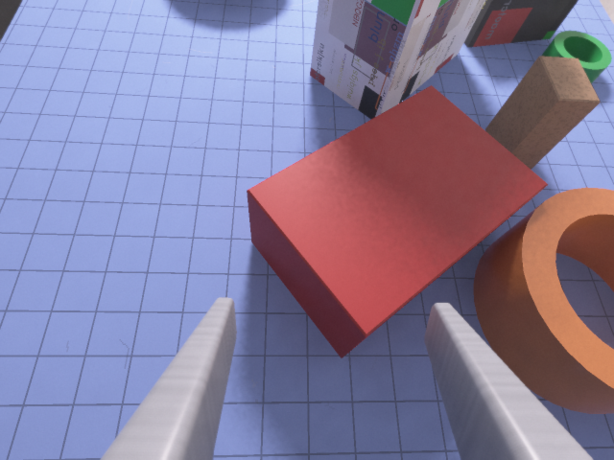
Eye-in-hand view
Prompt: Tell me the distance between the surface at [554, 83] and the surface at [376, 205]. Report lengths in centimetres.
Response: 13.6 centimetres

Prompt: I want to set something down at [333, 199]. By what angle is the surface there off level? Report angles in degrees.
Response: 0 degrees

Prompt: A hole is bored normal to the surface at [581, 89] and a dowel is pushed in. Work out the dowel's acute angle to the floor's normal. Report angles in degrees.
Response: 0 degrees

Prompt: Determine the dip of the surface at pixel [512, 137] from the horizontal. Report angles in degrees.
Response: 90 degrees

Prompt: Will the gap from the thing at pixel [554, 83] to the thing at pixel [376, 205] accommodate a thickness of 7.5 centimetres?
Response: No

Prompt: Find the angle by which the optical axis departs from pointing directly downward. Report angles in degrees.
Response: 28 degrees

